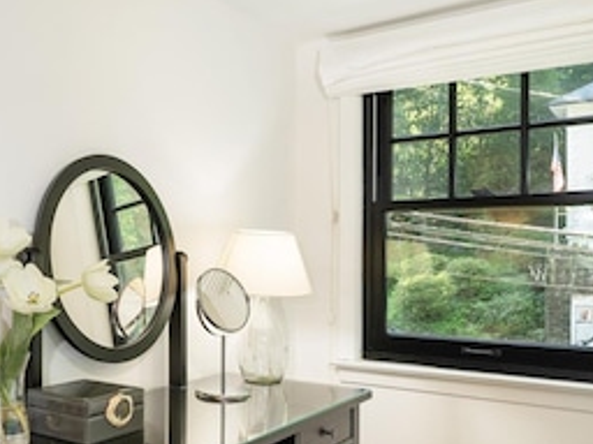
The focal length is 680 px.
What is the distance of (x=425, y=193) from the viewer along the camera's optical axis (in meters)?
2.81

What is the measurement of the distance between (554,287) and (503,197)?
0.36 m

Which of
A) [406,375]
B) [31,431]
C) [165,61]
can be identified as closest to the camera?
[31,431]

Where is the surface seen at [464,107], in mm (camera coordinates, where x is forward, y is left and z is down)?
(2763, -581, -415)

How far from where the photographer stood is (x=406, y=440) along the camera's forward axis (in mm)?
2719

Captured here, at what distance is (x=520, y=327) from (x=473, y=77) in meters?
0.90

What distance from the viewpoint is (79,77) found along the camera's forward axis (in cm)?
182

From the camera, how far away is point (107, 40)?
194 cm

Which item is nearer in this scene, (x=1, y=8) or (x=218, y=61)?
(x=1, y=8)

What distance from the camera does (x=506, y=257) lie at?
269 centimetres

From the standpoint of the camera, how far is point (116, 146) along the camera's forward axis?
1.96 metres

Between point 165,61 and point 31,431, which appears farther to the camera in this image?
point 165,61

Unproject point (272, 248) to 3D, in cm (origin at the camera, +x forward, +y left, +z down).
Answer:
(227, 9, 9)

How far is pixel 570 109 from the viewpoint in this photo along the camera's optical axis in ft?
8.57

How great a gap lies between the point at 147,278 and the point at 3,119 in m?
0.67

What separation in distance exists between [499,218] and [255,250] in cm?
95

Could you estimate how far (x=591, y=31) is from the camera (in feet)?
8.13

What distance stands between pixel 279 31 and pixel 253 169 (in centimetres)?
60

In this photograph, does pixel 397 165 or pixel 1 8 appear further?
pixel 397 165

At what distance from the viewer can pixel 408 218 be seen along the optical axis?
9.31ft

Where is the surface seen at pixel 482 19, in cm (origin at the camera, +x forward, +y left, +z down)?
(263, -61, -70)

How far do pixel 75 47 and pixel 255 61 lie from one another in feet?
3.32

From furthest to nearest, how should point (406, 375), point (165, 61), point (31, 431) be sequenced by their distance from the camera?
point (406, 375)
point (165, 61)
point (31, 431)
